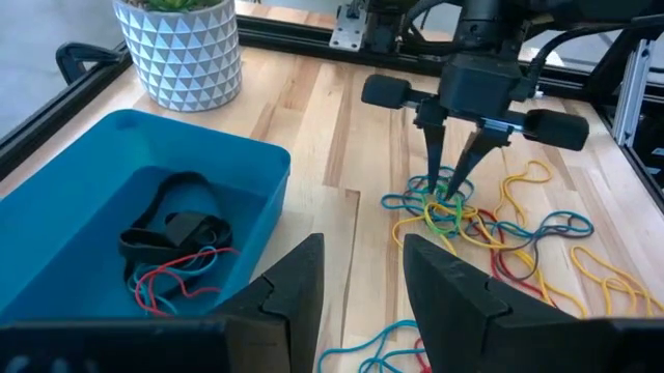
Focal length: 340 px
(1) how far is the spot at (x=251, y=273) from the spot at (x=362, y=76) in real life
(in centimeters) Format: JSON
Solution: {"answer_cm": 37.2}
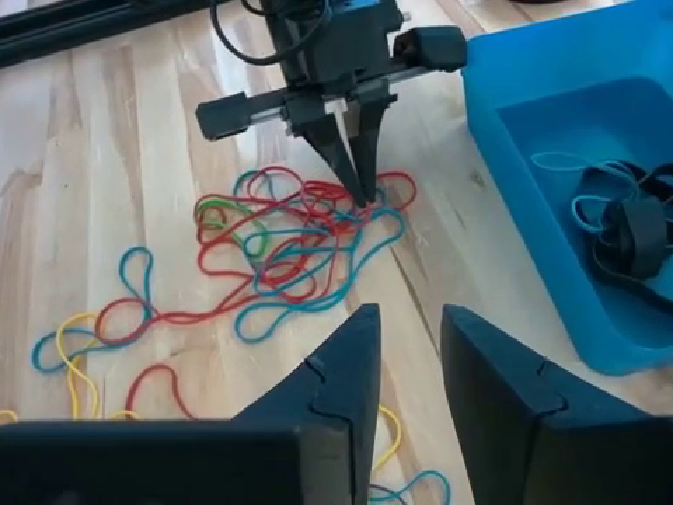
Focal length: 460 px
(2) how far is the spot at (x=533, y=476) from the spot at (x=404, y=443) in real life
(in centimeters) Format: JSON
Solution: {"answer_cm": 21.1}
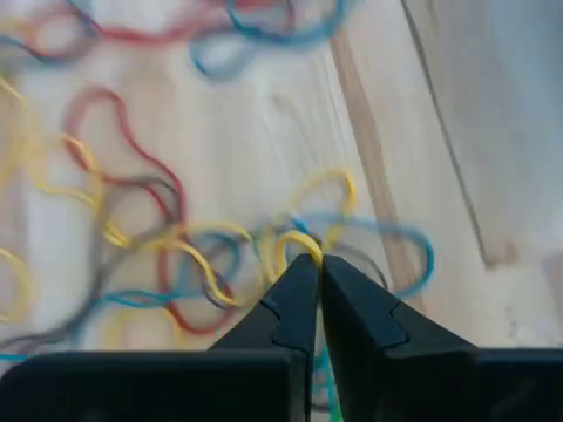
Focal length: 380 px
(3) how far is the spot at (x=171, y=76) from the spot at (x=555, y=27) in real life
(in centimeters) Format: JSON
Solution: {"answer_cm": 20.6}
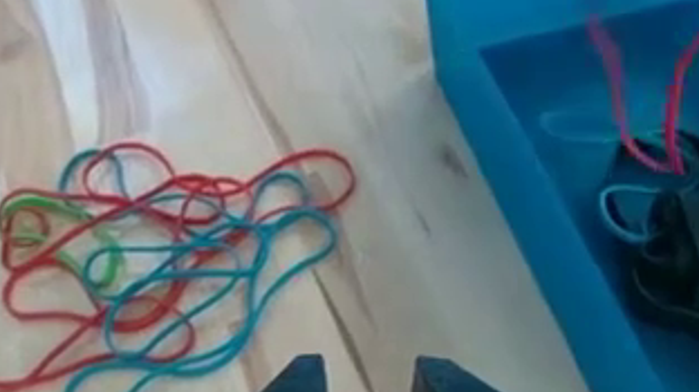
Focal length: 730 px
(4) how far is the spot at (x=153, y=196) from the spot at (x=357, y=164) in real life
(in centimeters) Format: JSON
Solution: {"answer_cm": 10.1}
